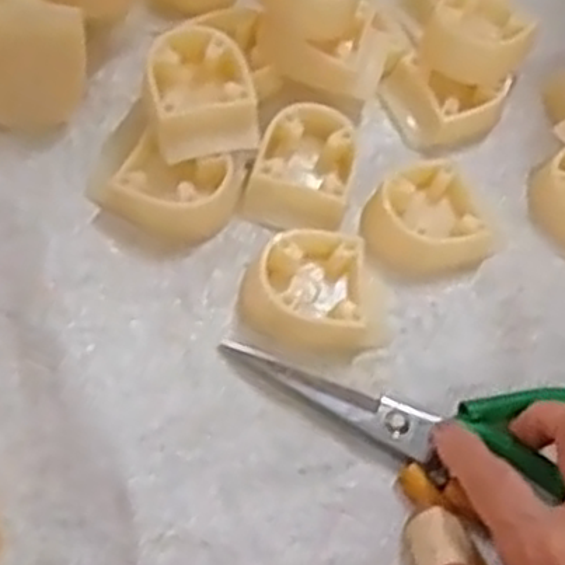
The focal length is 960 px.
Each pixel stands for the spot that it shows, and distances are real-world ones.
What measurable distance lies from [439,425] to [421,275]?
7.5cm

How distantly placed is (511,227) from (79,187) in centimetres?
20.5

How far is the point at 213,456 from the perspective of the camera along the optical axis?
37.7 cm

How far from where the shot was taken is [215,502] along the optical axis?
36.8cm

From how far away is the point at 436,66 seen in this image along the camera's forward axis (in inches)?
18.97

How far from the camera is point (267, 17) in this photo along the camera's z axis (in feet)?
1.47

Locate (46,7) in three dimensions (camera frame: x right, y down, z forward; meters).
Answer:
(-0.098, -0.115, 0.391)

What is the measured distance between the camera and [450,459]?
37.3cm

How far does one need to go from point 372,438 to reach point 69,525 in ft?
0.41

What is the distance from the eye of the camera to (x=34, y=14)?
38.8cm

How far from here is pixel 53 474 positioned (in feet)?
1.19

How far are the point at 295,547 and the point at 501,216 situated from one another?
0.631 feet

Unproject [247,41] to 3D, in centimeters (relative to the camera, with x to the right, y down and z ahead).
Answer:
(-1.7, -12.0, 47.0)

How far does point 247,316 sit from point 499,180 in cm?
15.4

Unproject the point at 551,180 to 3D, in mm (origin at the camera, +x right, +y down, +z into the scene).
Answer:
(127, -49, 456)

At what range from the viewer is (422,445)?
1.280 feet

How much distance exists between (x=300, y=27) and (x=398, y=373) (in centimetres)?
16.7

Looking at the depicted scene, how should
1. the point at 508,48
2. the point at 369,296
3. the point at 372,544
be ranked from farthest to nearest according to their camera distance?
the point at 508,48 → the point at 369,296 → the point at 372,544

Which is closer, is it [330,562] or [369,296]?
[330,562]

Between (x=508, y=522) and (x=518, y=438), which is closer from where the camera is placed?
(x=508, y=522)

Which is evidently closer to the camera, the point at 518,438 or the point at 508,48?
the point at 518,438

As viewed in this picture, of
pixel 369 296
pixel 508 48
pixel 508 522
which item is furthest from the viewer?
pixel 508 48

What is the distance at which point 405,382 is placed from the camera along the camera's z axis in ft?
1.34
